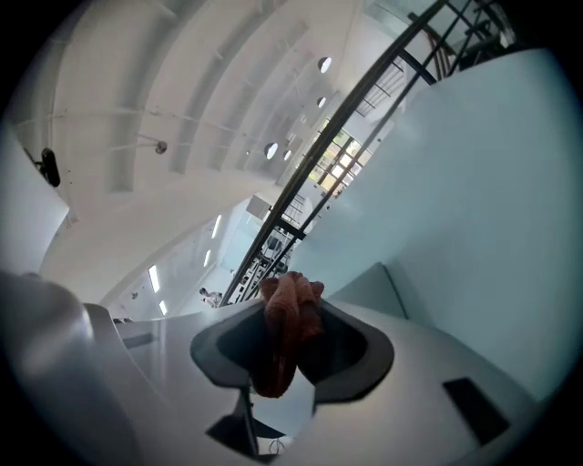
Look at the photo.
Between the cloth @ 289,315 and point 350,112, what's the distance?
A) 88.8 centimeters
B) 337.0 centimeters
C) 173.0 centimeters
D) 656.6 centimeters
A) 88.8 centimeters
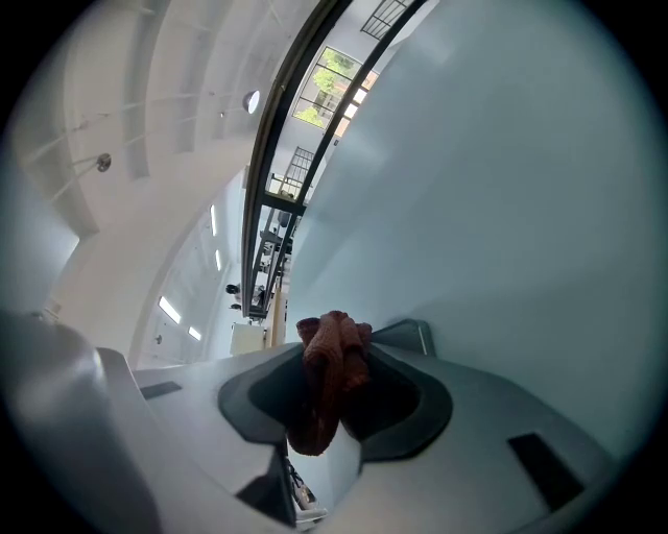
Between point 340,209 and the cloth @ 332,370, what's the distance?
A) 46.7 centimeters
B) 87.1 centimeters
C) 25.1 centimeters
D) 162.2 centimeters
C) 25.1 centimeters
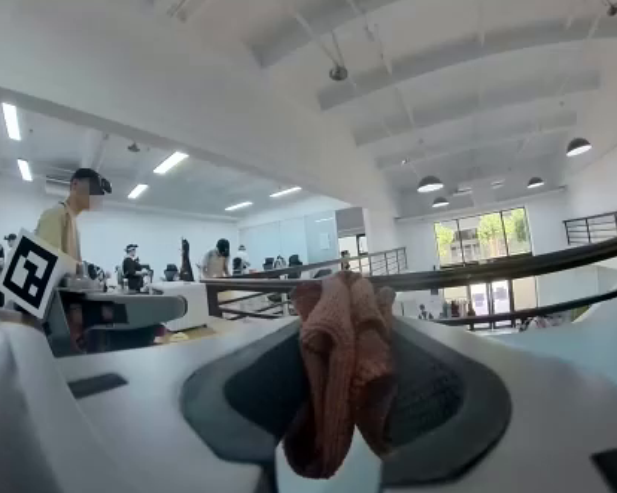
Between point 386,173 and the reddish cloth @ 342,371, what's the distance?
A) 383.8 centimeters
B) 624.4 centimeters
B) 624.4 centimeters
